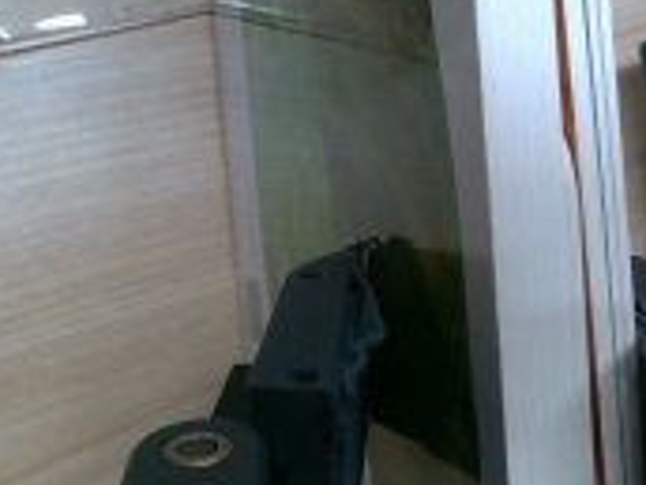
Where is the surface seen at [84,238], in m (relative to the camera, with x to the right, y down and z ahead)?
(-0.052, 0.000, 0.186)

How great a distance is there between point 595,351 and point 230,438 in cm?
3.8

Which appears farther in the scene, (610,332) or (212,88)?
(212,88)

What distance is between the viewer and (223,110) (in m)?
0.20

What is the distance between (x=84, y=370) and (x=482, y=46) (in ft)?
0.43

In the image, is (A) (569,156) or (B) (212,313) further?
(B) (212,313)

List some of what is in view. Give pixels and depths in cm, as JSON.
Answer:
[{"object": "upright book", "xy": [520, 197], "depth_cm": 8.1}]

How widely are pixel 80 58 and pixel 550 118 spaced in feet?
0.44

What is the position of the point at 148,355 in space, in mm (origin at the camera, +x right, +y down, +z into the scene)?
(-39, 26, 188)

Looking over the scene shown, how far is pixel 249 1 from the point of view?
18.4 cm

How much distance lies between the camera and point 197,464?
0.230 feet

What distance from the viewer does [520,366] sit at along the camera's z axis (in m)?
0.08

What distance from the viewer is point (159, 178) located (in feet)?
0.63

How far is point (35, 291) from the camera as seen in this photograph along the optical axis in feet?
0.60

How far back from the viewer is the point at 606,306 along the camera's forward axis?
0.270 ft

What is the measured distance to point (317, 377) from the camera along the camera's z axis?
7.9cm

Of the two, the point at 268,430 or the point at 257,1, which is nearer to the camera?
the point at 268,430
